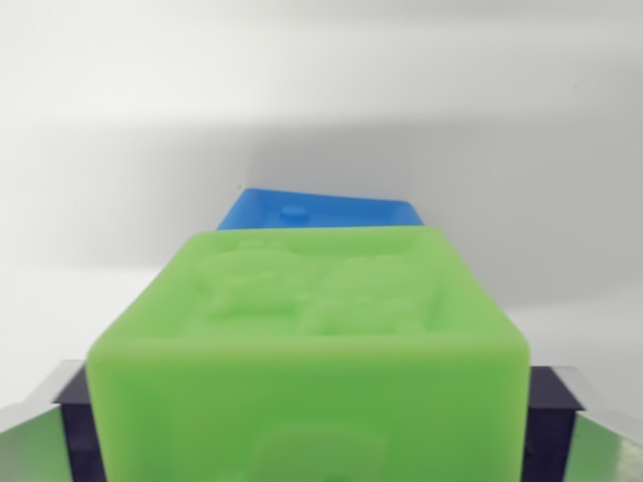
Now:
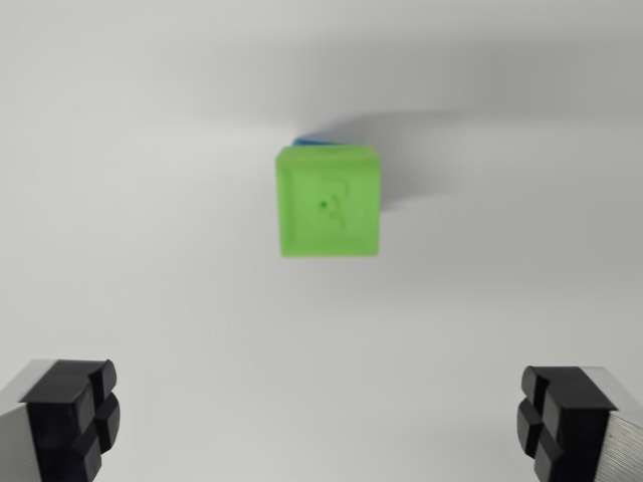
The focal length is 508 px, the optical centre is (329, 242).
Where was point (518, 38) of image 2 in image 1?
out of view
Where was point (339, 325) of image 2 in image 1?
out of view
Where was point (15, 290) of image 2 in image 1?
out of view
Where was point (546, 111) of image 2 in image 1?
out of view
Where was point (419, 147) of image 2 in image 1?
[527, 206]
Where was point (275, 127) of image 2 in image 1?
[200, 163]
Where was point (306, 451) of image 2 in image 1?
out of view
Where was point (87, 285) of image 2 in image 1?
out of view
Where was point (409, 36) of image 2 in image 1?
out of view
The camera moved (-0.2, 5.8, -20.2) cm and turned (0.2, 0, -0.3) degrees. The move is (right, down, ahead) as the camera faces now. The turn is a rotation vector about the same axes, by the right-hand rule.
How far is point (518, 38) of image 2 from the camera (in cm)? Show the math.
Match in image 1: out of view, so can't triangulate
Depth ~ 34.0 cm
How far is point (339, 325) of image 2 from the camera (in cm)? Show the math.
Match in image 1: out of view, so can't triangulate
Depth ~ 40.3 cm
